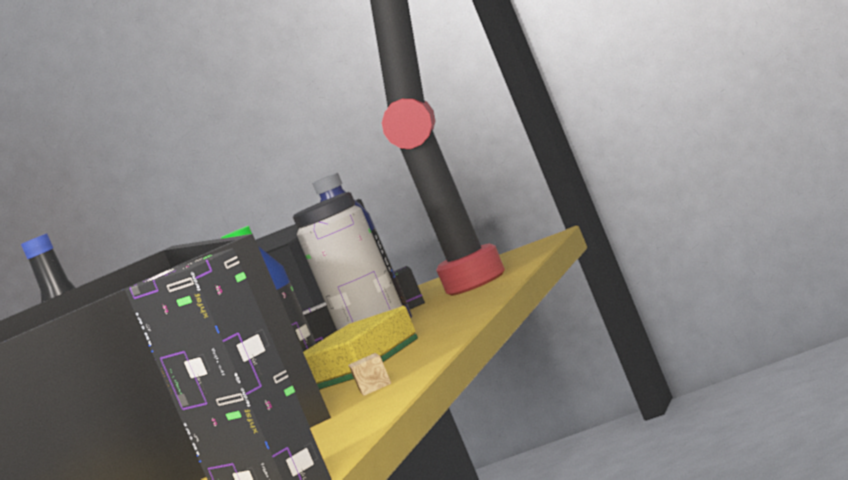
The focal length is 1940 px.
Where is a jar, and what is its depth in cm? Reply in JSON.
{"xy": [345, 260], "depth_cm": 192.8}
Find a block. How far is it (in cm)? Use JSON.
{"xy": [369, 374], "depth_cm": 168.5}
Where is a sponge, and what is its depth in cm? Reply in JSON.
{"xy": [359, 344], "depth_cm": 180.2}
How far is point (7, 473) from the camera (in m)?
1.56
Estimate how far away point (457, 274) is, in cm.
207.1
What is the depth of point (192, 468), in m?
1.60
